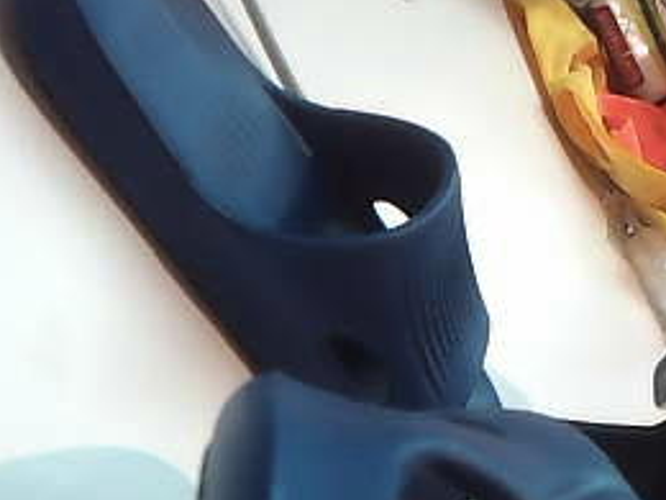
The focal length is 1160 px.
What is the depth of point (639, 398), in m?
0.772
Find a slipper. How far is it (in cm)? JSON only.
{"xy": [254, 185], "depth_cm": 43.4}
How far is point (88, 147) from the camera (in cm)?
40.5
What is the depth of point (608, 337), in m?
0.769
